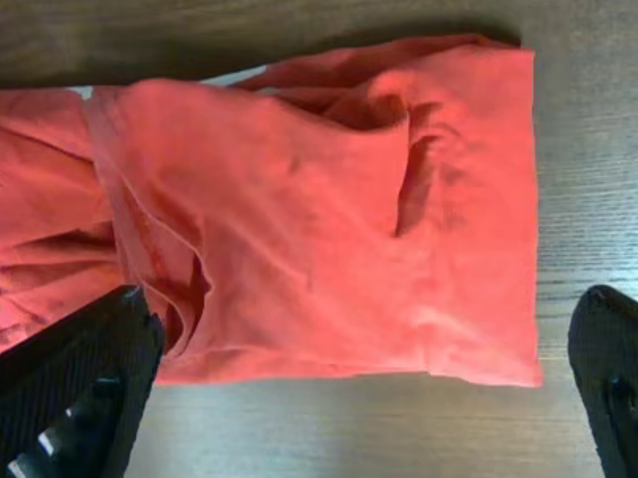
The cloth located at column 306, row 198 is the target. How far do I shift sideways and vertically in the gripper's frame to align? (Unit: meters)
Move the gripper 0.025 m left and 0.026 m down.
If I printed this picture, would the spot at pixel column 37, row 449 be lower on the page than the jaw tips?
Yes.
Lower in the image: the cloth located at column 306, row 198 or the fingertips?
In the image, the fingertips appear lower than the cloth located at column 306, row 198.
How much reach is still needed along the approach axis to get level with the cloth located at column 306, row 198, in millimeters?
The cloth located at column 306, row 198: 132 mm.
